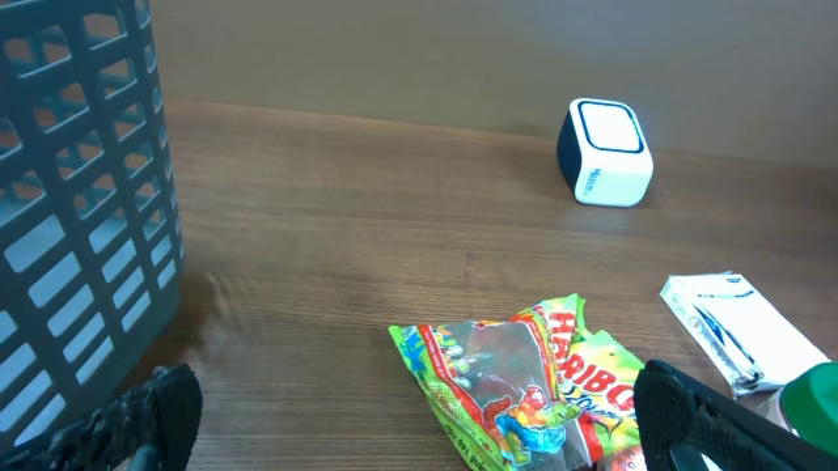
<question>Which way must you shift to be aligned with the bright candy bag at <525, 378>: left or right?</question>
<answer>Right</answer>
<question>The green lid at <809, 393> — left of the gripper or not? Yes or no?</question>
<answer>No</answer>
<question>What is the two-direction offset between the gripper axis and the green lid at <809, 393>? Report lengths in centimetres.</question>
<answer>22.9 centimetres right, 11.9 centimetres down</answer>
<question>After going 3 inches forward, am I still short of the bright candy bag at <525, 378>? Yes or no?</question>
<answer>Yes</answer>
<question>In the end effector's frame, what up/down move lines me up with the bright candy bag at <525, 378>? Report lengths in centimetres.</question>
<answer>12.8 centimetres down</answer>
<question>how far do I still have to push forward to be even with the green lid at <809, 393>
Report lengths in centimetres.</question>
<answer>About 11.2 centimetres</answer>
